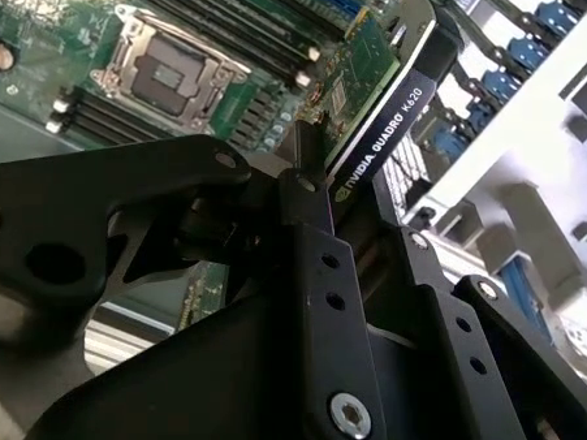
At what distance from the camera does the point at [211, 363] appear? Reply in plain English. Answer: Close to 72 mm.
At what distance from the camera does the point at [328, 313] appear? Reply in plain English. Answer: Maybe 79 mm.
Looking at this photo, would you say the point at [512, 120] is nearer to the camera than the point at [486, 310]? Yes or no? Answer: no
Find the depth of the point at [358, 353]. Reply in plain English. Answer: I'd say 74 mm.
